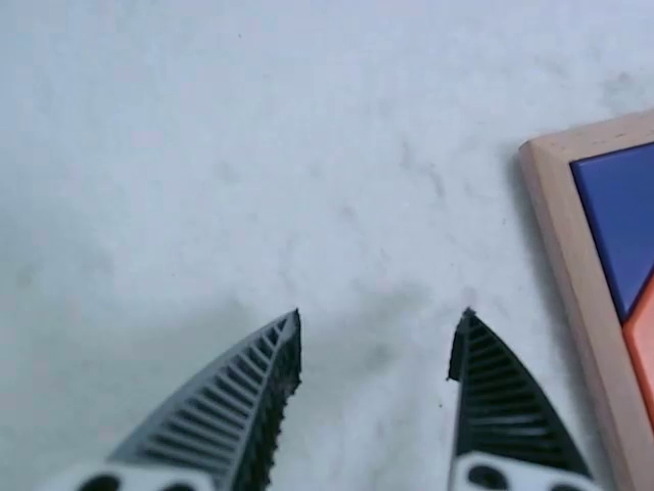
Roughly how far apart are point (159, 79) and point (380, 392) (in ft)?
0.434

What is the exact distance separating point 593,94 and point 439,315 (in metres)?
0.089

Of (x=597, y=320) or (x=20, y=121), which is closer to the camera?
(x=597, y=320)

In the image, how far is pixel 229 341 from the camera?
0.150 meters

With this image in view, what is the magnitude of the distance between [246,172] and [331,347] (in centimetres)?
6.6

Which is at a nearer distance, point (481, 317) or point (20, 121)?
point (481, 317)

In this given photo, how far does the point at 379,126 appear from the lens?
0.157m

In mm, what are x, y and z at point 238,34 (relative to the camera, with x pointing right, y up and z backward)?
(-32, 77, -166)

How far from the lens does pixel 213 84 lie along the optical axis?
0.164 meters

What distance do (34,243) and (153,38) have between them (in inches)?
3.33

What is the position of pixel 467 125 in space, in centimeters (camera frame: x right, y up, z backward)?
(4.7, 4.1, -15.5)

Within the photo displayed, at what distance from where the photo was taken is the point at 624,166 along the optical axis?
0.465 ft

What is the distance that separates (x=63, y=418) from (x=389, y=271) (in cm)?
11.6

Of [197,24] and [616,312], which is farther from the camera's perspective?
[197,24]

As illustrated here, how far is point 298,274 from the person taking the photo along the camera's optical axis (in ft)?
0.498

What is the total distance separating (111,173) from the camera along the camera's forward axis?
0.533ft

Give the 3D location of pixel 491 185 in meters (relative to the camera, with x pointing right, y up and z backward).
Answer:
(0.053, 0.020, -0.151)

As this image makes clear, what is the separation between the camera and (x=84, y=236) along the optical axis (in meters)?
0.160

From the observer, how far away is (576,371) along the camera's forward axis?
0.461ft

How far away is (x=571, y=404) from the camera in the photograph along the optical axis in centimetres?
13.9

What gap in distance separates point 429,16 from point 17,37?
0.503 ft
